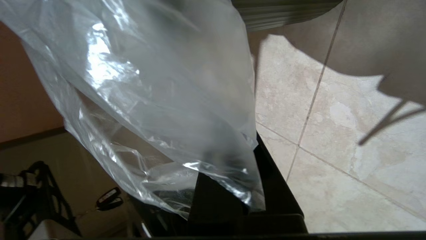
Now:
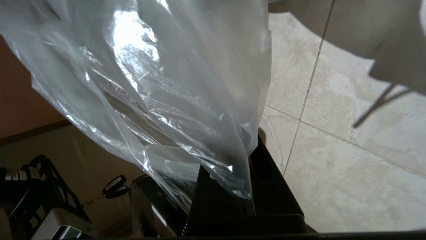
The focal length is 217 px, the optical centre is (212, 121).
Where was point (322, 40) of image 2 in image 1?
[324, 67]
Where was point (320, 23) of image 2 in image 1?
[321, 50]
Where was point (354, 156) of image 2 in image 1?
[354, 190]
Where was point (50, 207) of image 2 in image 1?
[42, 218]
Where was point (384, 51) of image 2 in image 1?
[388, 86]
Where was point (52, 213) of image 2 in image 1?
[43, 226]
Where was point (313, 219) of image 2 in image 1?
out of view
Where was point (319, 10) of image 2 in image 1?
[321, 37]
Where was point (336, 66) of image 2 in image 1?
[337, 96]
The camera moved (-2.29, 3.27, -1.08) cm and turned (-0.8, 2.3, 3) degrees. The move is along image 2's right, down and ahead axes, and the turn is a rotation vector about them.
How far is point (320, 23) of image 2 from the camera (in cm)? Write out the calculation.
Match in image 1: (321, 50)
Lens distortion: small
Without the rotation = (321, 50) rotated by (0.8, -2.3, -3) degrees = (307, 43)
Shift in y = 43 - 23 = 20 px
Pixels from centre = 43 - 121 = -78 px
Depth = (focal length * move down - pixels from centre * move ahead) / shift = (217 * 3.27 - (-78) * (-1.08)) / 20 = (709.59 - 84.24) / 20 = 625.35 / 20 = 31.3 cm
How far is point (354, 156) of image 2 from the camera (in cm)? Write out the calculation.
Match in image 1: (354, 190)
Lens distortion: small
Without the rotation = (354, 190) rotated by (0.8, -2.3, -3) degrees = (345, 178)
Shift in y = 178 - 156 = 22 px
Pixels from centre = 178 - 121 = 57 px
Depth = (focal length * move down - pixels from centre * move ahead) / shift = (217 * 3.27 - 57 * (-1.08)) / 22 = (709.59 - (-61.56)) / 22 = 771.15 / 22 = 35.1 cm
